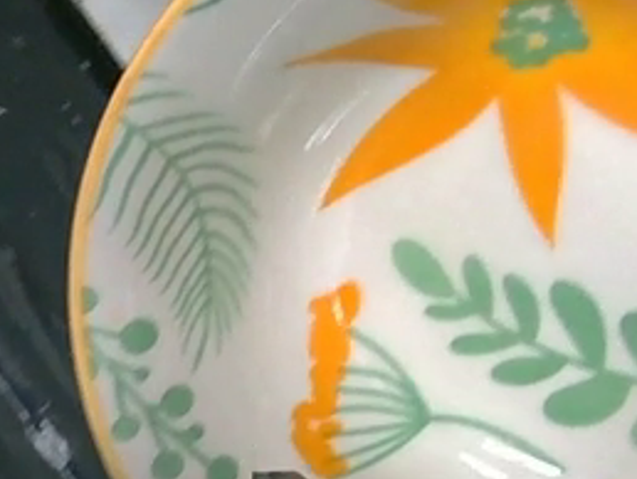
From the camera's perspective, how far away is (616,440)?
0.165 meters

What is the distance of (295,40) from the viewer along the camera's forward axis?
136 millimetres

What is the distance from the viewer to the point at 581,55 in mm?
151

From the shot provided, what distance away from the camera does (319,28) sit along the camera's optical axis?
0.446 feet

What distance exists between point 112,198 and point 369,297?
0.054 metres

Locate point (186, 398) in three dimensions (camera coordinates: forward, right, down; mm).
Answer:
(149, -20, 25)

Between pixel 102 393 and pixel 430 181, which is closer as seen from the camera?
pixel 102 393

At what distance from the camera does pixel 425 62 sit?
0.153 metres

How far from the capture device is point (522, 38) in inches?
5.94

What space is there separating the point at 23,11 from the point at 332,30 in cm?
8.0

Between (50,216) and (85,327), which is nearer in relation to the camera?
(85,327)

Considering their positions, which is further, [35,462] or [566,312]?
[35,462]

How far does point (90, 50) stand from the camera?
0.615 feet

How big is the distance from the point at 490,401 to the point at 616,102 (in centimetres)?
5.1

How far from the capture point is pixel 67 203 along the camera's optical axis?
0.196 m

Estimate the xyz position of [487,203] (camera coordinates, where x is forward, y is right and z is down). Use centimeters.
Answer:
(16.3, 2.6, -0.5)

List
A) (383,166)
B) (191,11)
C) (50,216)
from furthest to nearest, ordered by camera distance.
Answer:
(50,216) > (383,166) > (191,11)

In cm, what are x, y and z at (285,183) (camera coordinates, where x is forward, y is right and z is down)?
(15.8, -0.6, -0.9)

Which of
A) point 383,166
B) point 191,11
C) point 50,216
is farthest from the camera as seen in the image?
point 50,216

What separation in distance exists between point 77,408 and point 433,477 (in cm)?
8.0

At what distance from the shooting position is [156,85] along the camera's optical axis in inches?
5.04

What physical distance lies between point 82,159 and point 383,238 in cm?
6.4
